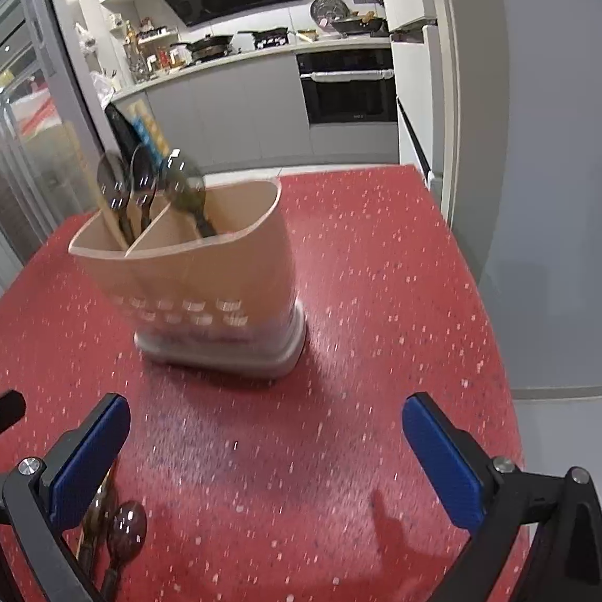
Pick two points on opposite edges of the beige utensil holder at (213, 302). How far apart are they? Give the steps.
True size ≈ 12.5 cm
Edges: (173, 209), (202, 367)
Size in pixels = √((202 − 173)² + (367 − 209)²) = 161 px
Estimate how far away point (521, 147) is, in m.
0.277
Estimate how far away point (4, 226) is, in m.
0.855
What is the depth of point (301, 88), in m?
1.544
